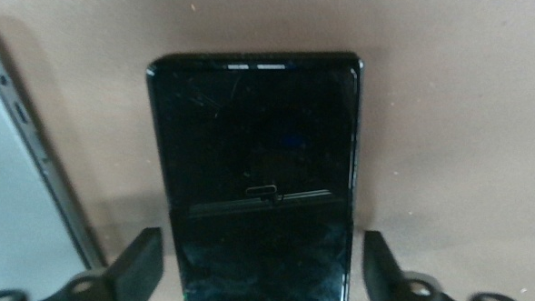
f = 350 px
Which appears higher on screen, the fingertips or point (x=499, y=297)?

the fingertips

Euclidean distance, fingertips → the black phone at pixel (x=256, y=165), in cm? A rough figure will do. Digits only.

6

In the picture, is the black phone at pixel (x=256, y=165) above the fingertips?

yes

